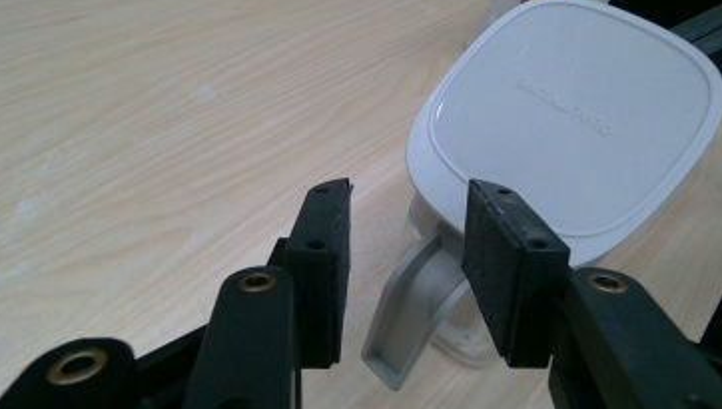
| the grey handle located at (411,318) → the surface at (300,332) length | 7.1 centimetres |
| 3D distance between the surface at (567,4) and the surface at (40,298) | 25.8 centimetres |
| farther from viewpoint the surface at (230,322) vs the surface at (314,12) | the surface at (314,12) |
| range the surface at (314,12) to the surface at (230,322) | 39.6 centimetres |
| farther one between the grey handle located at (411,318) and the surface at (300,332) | the grey handle located at (411,318) |
